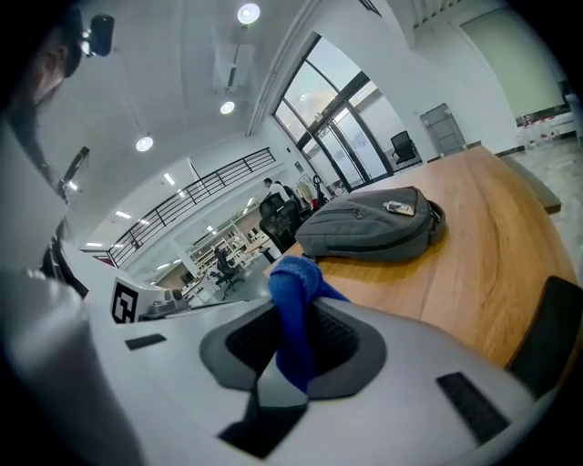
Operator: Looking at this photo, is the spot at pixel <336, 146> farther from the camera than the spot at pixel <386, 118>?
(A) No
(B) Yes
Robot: (B) Yes
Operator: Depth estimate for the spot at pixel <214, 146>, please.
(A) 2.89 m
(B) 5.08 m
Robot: (B) 5.08 m
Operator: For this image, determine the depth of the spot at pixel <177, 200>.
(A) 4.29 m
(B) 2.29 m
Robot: (A) 4.29 m
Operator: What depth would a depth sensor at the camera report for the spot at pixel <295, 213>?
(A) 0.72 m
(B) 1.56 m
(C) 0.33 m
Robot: (B) 1.56 m
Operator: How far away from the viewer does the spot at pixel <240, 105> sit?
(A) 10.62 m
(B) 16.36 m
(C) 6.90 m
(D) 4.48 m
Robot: (D) 4.48 m
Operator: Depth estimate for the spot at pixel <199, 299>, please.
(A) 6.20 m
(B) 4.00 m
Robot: (B) 4.00 m
